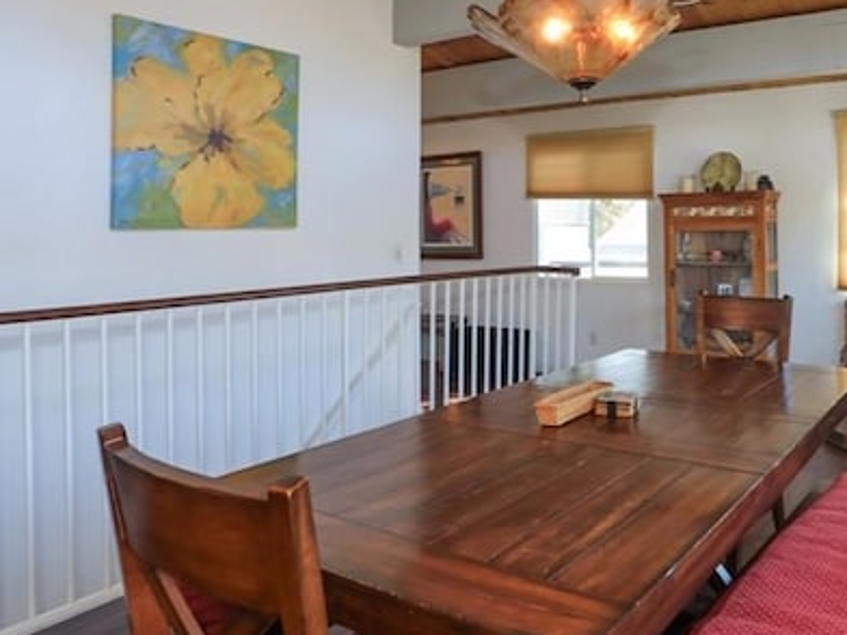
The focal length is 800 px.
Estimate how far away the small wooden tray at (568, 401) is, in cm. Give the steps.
Endpoints: (536, 420), (611, 385)
True size ≈ 22.3 cm
Apparent size = √((611 − 536)² + (420 − 385)²) = 83 px
Distance from the camera = focal length × true size / apparent size = 800 × 22.3 / 83 = 214.9 cm
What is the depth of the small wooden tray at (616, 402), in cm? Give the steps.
Endpoints: (594, 401), (639, 407)
True size ≈ 12.4 cm
Apparent size = √((639 − 594)² + (407 − 401)²) = 45 px
Distance from the camera = focal length × true size / apparent size = 800 × 12.4 / 45 = 220.4 cm
